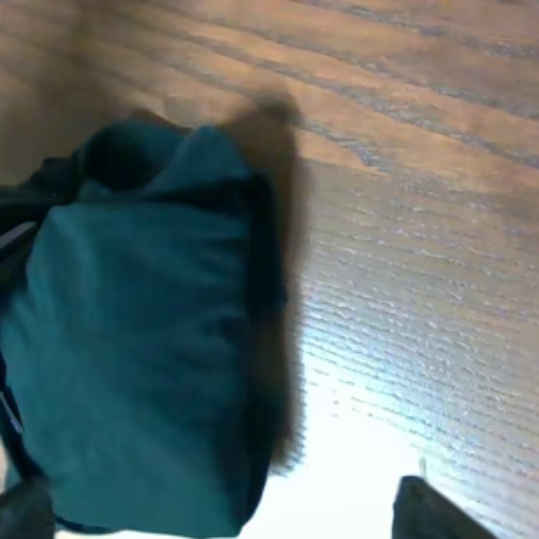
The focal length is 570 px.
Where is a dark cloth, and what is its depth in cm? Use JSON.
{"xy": [112, 347], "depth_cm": 21.6}
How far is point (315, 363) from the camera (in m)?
0.24
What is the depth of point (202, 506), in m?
0.22
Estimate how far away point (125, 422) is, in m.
0.22
